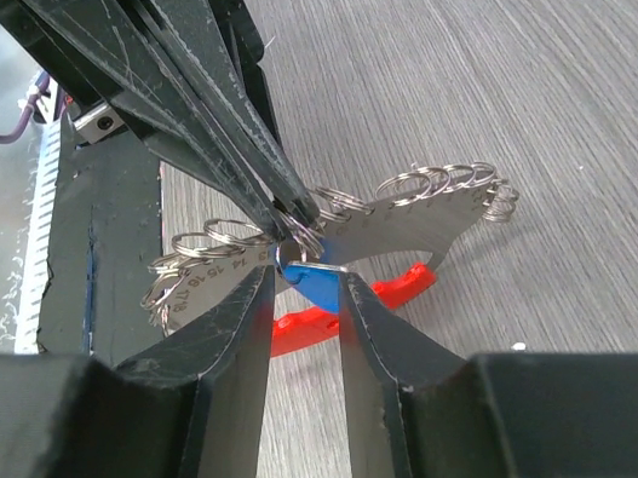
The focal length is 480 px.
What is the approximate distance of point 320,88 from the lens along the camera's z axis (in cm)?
32.1

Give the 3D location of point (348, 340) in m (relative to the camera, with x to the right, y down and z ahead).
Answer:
(0.007, 0.024, 0.111)

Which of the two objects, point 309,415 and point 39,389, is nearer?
point 39,389

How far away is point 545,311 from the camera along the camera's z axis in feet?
0.71

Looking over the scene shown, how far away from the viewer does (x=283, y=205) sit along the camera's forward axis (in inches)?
5.63

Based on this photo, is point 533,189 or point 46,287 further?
point 46,287

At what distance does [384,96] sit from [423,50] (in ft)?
0.13

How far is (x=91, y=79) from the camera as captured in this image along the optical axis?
0.489ft

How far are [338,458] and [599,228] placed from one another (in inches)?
6.38

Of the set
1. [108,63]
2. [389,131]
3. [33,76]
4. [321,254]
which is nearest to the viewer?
[108,63]

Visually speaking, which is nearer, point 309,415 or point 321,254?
point 321,254

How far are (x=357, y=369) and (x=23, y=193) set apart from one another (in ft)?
1.34

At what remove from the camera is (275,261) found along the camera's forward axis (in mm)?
156

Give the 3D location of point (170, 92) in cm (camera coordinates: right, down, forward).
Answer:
(-4.0, -4.0, 12.6)

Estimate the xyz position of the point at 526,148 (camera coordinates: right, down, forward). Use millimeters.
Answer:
(109, -48, 250)

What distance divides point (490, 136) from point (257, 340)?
0.20 meters

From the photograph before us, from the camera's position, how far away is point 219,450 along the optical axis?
68mm

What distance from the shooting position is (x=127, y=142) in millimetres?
374

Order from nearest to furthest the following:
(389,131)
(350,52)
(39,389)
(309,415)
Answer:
(39,389) → (309,415) → (389,131) → (350,52)

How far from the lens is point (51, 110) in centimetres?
43.5

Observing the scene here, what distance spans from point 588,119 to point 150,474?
264mm

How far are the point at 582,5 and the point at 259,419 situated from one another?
0.953ft

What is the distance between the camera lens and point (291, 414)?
0.24 metres
